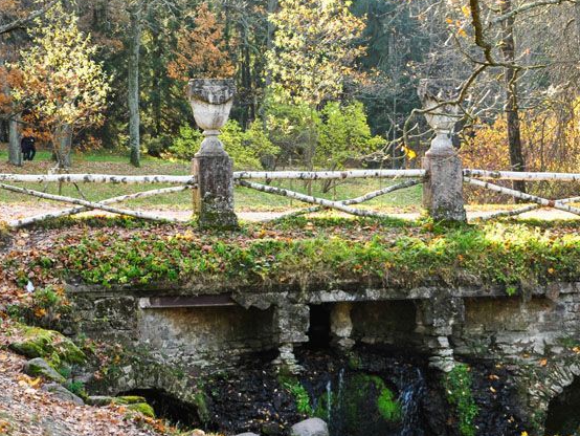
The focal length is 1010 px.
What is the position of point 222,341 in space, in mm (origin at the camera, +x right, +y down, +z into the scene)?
(-889, 1625, 13315)

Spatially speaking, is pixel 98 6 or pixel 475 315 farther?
pixel 98 6

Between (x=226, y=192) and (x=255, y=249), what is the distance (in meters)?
1.43

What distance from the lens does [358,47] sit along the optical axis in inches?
1381

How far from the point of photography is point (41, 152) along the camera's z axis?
130ft

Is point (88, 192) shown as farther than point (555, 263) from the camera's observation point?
Yes

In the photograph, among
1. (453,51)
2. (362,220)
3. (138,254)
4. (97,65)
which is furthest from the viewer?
(97,65)

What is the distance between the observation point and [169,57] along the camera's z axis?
3926 centimetres

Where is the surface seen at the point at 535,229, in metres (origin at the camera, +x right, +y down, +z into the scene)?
(3.65, 0.16, 14.74)

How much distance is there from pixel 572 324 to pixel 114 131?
2862 centimetres

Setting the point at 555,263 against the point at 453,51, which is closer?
the point at 555,263

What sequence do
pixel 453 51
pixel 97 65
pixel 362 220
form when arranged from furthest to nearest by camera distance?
pixel 97 65
pixel 453 51
pixel 362 220

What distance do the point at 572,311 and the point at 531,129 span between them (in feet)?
42.7

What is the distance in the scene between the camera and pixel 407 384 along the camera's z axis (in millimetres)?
13560

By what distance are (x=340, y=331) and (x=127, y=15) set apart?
25302 millimetres

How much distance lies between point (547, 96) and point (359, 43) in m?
18.3

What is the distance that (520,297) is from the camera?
13552 millimetres

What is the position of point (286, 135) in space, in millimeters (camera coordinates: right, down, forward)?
(-98, -2565, 31920)

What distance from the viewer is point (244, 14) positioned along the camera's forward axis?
128 feet

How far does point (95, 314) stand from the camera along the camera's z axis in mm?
12581

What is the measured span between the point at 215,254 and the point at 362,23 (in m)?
19.7

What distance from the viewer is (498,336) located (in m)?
13.7

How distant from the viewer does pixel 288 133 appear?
31.1 meters
